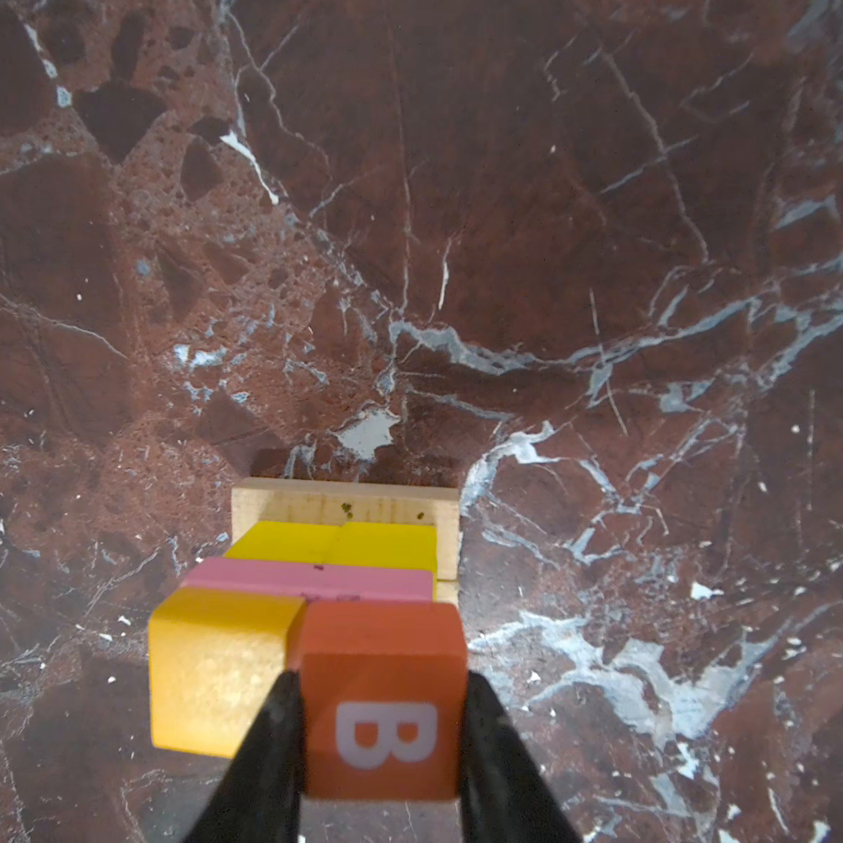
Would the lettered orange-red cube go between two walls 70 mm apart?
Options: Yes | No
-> Yes
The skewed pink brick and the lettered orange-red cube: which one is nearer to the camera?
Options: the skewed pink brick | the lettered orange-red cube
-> the lettered orange-red cube
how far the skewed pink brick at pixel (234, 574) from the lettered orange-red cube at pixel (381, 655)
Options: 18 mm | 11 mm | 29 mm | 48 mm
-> 48 mm
